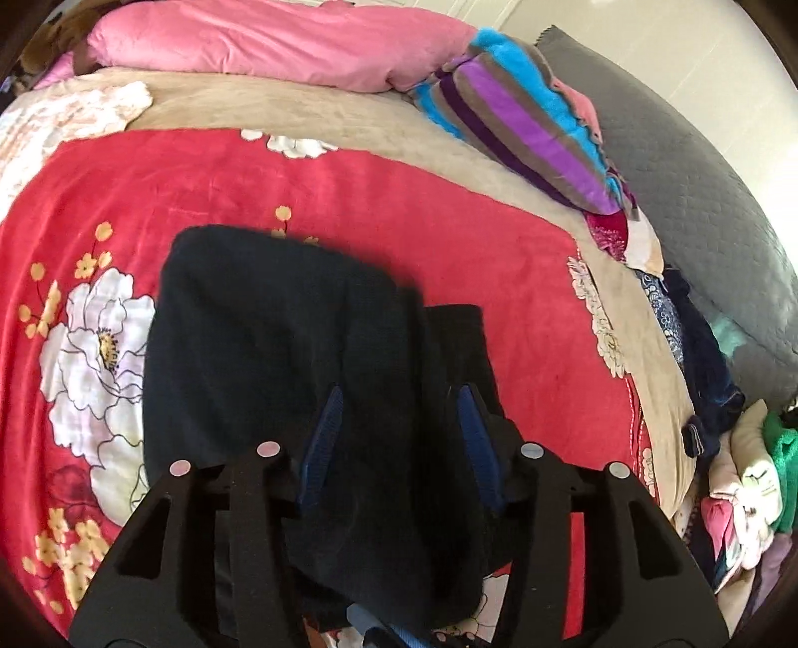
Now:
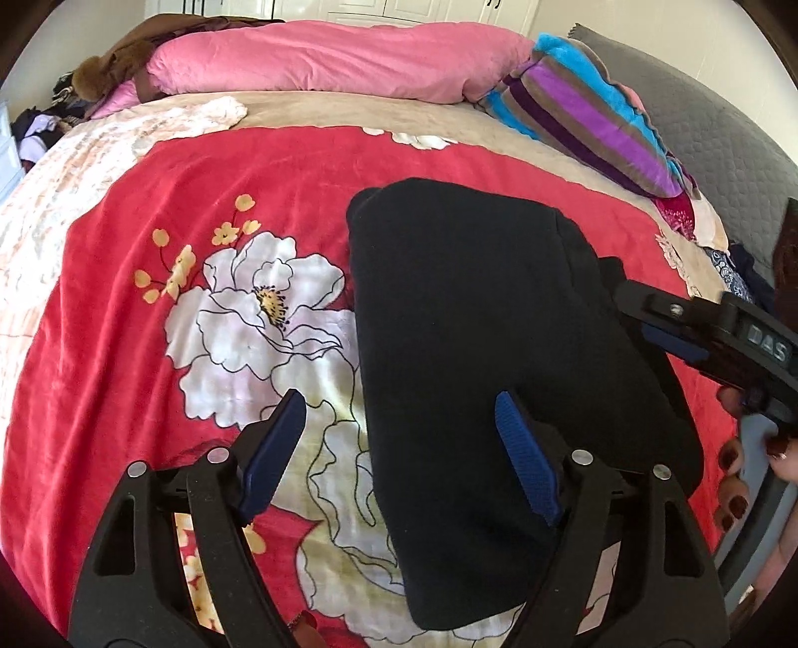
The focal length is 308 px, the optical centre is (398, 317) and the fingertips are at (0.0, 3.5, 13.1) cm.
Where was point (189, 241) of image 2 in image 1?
[57, 275]
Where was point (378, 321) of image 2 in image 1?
[150, 386]
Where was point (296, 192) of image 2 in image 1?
[146, 220]
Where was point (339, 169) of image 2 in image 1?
[194, 188]
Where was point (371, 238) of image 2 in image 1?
[166, 296]
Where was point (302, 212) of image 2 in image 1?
[146, 245]
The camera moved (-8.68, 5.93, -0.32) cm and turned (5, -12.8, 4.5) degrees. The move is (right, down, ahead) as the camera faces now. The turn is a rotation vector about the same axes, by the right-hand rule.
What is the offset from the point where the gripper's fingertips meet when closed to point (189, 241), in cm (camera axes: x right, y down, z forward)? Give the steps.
In image 1: (57, 275)
Lens distortion: too large to triangulate
Estimated depth ≈ 19.4 cm
Right of the camera ≈ -16.3 cm
Down from the camera ≈ -6.0 cm
From the fingertips = (right, down, depth) - fingertips = (-16.3, -6.0, 19.4) - (0.0, 3.5, 13.1) = (-16.3, -9.5, 6.3) cm
Would closing now pinch that exact spot? no
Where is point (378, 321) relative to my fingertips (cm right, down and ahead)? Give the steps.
In image 1: (150, 386)
Lens distortion: too large to triangulate
Estimated depth ≈ 14.7 cm
Right of the camera = (x - centre x) × depth / focal length = (378 - 398) × 14.7 / 308 = -1.0 cm
Down from the camera = (y - centre y) × depth / focal length = (321 - 317) × 14.7 / 308 = 0.2 cm
From the fingertips = (right, down, depth) - fingertips = (-1.0, 0.2, 14.7) - (0.0, 3.5, 13.1) = (-1.0, -3.3, 1.6) cm
Would closing now pinch that exact spot? no
